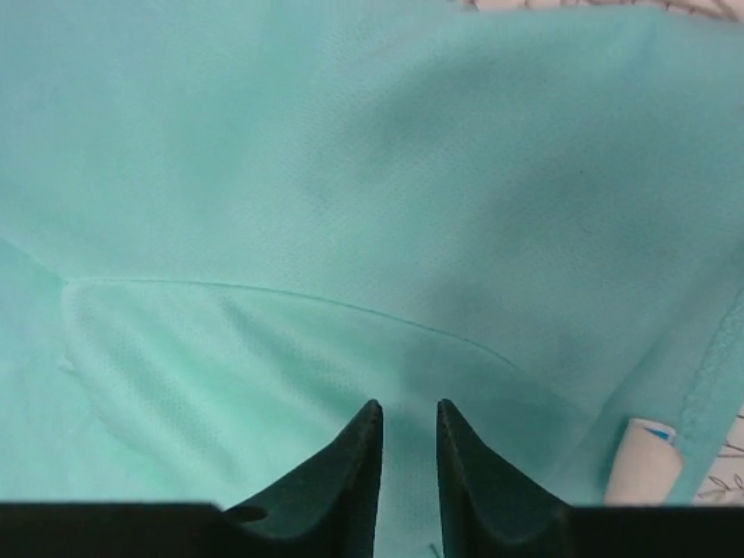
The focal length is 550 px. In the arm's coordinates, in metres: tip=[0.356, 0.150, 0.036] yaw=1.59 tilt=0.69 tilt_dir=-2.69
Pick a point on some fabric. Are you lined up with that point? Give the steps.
Fabric: at (255, 217)
Spot straight below the gripper: (433, 385)
Error right in the image ≈ -0.059 m
Error up in the image ≈ 0.050 m
Image right, in the arm's axes = (cos(yaw), sin(yaw)) = (cos(1.59), sin(1.59)) = (-0.019, 1.000)
Image up, in the arm's axes = (-sin(yaw), cos(yaw)) = (-1.000, -0.019)
Move = error right * image right + error up * image up = -0.059 * (-0.019, 1.000) + 0.050 * (-1.000, -0.019) = (-0.049, -0.060) m
Target = tip + move = (0.356, 0.150) + (-0.049, -0.060) = (0.307, 0.090) m
Length of the move = sqrt((-0.049)^2 + (-0.060)^2) = 0.077 m
Lined up (within 0.02 m)? 0.077 >= 0.02, so no
